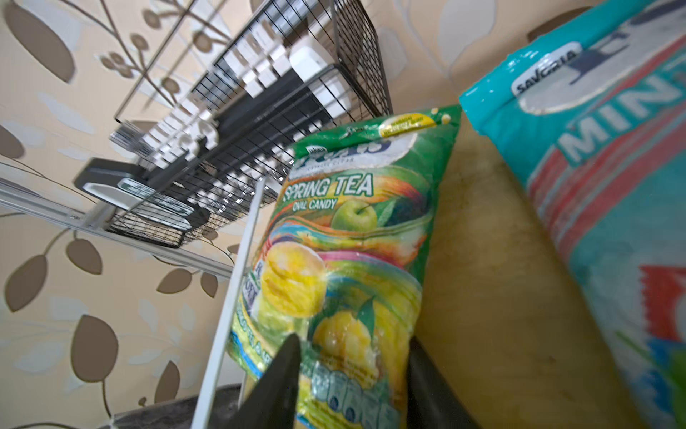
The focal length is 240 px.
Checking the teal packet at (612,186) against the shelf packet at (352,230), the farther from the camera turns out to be the shelf packet.
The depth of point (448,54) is 306 mm.
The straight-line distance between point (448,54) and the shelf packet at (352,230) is 310 mm.
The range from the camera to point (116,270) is 650 mm.
